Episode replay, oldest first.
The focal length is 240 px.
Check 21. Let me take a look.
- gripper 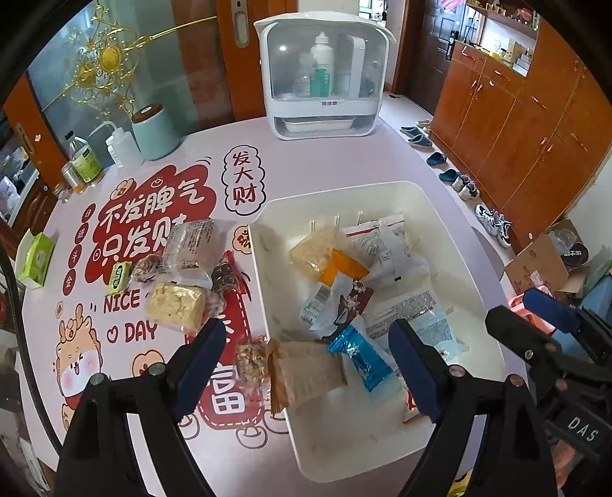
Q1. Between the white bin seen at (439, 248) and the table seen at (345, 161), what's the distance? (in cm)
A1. approx. 27.4 cm

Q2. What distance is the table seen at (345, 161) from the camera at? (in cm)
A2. approx. 45.1 cm

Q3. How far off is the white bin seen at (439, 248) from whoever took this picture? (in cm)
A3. approx. 27.9 cm

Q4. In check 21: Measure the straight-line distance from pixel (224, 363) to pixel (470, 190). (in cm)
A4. approx. 178.9 cm

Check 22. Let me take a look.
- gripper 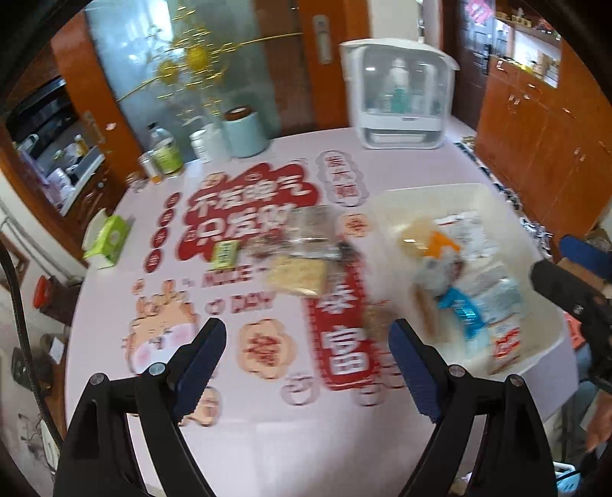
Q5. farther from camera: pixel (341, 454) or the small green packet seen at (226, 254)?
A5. the small green packet seen at (226, 254)

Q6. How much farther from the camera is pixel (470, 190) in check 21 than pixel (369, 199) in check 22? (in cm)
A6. 88.0 cm

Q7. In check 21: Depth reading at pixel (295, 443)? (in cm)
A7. approx. 15.5 cm

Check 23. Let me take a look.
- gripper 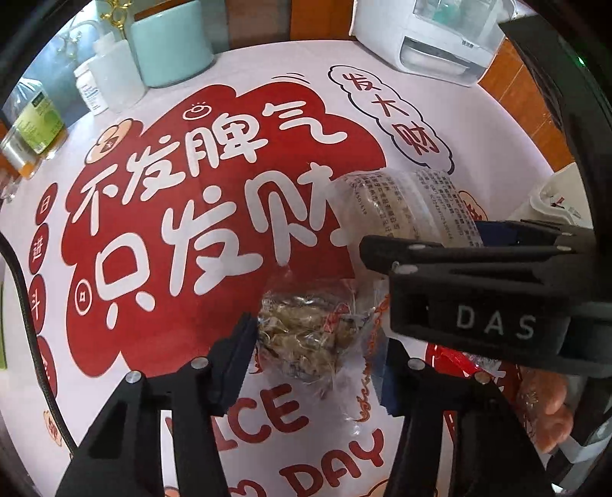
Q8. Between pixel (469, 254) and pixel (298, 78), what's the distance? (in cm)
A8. approx. 28.2 cm

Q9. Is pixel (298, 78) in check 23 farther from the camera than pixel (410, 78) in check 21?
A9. no

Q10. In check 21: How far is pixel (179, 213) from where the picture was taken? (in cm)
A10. approx. 38.8 cm

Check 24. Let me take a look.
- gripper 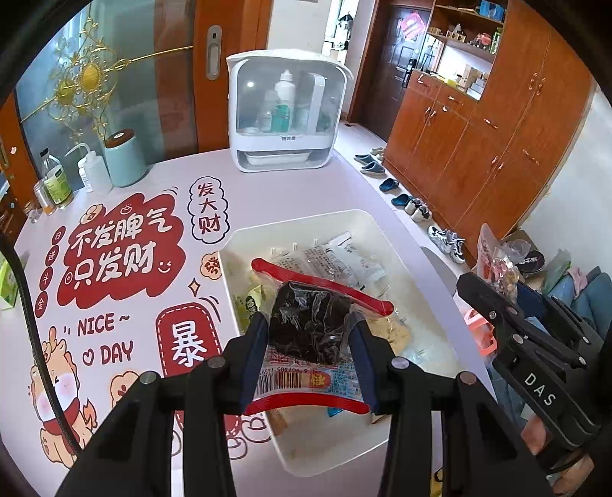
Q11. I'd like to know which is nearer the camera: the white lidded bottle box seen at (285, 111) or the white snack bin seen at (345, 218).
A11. the white snack bin

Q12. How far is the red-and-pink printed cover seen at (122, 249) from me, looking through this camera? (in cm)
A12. approx. 36.1 cm

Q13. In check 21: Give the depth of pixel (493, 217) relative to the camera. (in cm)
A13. approx. 120.4 cm

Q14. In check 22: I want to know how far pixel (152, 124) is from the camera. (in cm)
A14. approx. 48.0 cm

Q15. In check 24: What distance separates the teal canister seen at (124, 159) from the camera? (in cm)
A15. approx. 41.2 cm

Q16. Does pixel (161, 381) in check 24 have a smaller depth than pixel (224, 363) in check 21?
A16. yes

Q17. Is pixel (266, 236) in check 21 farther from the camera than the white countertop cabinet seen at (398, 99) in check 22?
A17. no

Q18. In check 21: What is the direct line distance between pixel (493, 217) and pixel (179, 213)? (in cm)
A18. approx. 173.2 cm

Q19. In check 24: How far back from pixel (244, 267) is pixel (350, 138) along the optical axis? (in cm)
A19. approx. 205.2 cm

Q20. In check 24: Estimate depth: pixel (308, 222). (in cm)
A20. approx. 35.3 cm

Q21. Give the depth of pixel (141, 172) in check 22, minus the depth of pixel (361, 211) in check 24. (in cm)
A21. 23.9 cm

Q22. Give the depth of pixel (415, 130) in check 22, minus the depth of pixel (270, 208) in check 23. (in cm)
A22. 32.4 cm

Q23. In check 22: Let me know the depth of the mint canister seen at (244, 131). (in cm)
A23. approx. 54.0 cm

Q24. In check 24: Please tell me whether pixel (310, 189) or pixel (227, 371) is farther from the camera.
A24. pixel (310, 189)

